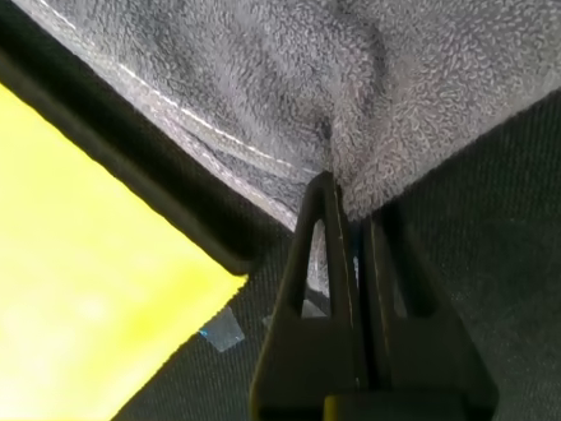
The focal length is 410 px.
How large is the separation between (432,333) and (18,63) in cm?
13.6

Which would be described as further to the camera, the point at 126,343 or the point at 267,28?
the point at 126,343

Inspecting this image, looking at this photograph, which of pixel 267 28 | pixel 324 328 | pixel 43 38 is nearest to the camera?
pixel 324 328

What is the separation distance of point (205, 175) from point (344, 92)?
0.177 ft

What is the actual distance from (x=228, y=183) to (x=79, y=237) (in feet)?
0.19

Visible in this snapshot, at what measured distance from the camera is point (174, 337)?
0.515 ft

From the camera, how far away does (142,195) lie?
5.39 inches

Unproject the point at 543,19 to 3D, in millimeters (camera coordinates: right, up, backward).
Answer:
(63, 46, -93)

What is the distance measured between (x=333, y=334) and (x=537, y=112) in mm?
92

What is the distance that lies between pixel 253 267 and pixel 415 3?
97mm

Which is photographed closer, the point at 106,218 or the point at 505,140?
the point at 505,140

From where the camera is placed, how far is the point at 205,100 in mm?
115

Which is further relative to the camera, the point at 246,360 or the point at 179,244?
the point at 246,360

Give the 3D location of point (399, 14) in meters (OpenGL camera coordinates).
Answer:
(0.030, 0.049, -0.099)

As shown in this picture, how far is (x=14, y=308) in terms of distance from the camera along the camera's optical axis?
6.56 inches

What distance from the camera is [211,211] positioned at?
14.0cm

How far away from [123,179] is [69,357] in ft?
0.28

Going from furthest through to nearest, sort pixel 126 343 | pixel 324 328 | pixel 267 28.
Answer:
pixel 126 343 → pixel 267 28 → pixel 324 328

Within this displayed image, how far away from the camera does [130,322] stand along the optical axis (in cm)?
16.0

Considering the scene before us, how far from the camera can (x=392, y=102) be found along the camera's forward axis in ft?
0.35

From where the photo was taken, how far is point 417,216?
13.2cm

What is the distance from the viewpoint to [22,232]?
151mm

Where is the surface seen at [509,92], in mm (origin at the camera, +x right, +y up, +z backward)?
(60, 31, -103)
